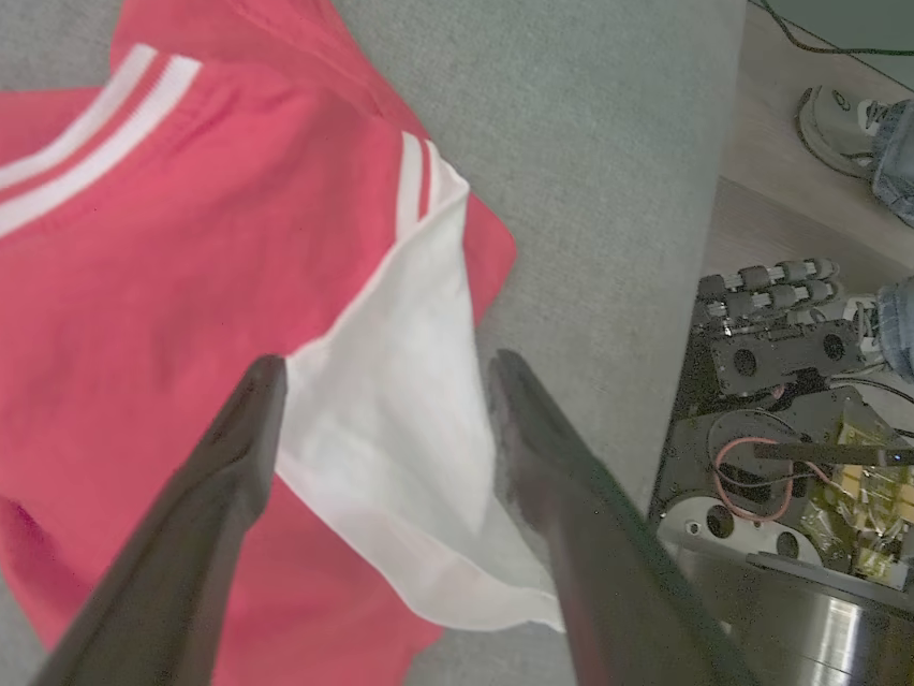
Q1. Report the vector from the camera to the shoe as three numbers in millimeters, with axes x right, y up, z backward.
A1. (650, 291, -728)

